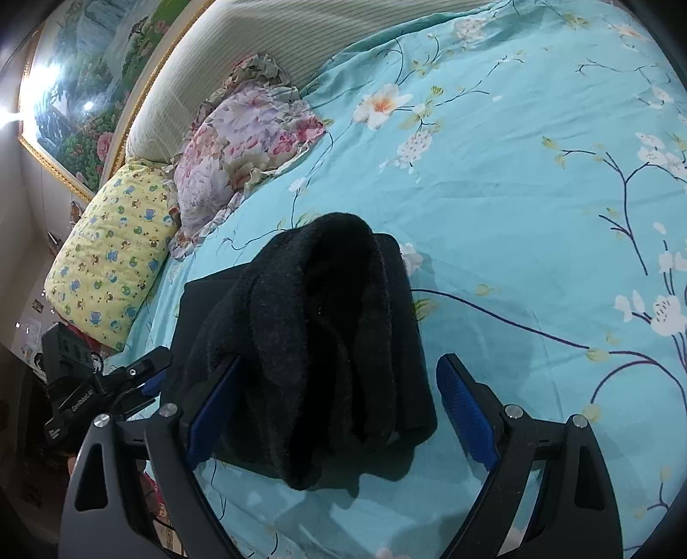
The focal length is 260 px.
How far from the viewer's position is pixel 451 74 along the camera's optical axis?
10.27 inches

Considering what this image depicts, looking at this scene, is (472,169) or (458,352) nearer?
(458,352)

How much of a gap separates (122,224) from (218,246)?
38.6 centimetres

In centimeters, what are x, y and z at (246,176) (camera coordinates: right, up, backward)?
(-18.6, 21.1, -46.7)

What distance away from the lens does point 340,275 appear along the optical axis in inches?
4.84

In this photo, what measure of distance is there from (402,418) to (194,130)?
0.691m

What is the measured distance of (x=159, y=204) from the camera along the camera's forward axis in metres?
0.577

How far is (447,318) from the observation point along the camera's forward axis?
5.47 inches

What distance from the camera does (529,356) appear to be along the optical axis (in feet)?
0.317

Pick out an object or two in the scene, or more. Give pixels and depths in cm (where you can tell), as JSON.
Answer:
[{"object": "pants", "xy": [318, 344], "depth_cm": 10.6}, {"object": "striped headboard", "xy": [300, 34]}, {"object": "yellow patterned pillow", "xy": [111, 254]}]

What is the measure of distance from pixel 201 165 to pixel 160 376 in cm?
48.3

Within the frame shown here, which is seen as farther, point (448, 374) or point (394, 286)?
point (394, 286)

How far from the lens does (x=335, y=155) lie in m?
0.337

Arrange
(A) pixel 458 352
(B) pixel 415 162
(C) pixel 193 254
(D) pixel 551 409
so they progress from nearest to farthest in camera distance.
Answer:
(D) pixel 551 409 → (A) pixel 458 352 → (B) pixel 415 162 → (C) pixel 193 254

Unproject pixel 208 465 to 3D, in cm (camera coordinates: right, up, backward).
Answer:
(-12.7, -17.4, -18.5)

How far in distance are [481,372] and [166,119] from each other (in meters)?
0.790

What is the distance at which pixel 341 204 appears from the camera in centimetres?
26.9

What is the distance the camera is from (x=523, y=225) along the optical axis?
128 millimetres
